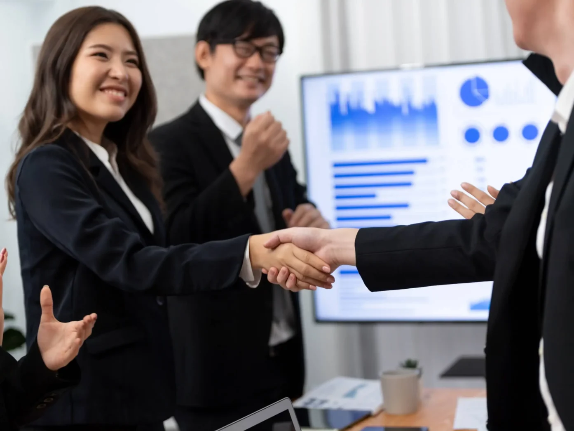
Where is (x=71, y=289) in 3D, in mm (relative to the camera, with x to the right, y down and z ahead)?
(-450, 154, 1544)

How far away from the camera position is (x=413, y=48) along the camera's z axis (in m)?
3.21

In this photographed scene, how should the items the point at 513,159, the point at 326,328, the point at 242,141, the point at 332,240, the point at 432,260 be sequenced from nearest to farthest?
the point at 432,260 < the point at 332,240 < the point at 242,141 < the point at 513,159 < the point at 326,328

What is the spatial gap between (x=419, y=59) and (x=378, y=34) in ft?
0.71

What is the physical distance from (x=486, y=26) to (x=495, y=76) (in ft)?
1.33

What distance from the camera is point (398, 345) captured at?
10.9 ft

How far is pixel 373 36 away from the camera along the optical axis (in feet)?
10.7

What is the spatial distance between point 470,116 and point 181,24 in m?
1.42

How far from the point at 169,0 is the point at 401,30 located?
1.09 meters

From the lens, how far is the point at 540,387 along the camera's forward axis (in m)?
1.02

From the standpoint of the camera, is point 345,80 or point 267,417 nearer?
point 267,417

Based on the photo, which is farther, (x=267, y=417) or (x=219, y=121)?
(x=219, y=121)

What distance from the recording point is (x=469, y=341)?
10.7 feet

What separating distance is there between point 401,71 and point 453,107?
25 centimetres

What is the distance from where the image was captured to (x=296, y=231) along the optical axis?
1.73 m

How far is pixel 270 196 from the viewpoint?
238cm

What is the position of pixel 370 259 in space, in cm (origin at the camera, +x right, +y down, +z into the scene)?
(16, 9, 144)

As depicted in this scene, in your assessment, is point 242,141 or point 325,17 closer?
point 242,141

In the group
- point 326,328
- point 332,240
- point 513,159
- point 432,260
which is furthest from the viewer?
point 326,328

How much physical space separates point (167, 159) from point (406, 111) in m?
1.10

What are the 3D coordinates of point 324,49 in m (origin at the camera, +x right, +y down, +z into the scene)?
(0.17, -0.74, 3.29)

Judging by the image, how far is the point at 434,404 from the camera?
1.92 meters

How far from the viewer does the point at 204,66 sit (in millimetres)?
2448
